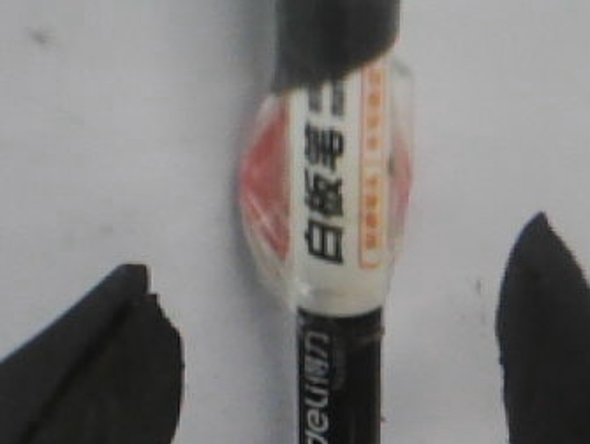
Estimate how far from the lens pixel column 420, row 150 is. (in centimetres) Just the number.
15.3
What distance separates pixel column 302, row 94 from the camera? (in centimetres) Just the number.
12.5
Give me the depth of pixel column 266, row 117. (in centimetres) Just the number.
13.7
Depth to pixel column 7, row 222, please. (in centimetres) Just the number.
15.2
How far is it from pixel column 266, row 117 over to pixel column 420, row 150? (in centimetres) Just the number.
3.1
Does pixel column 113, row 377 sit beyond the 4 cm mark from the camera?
yes
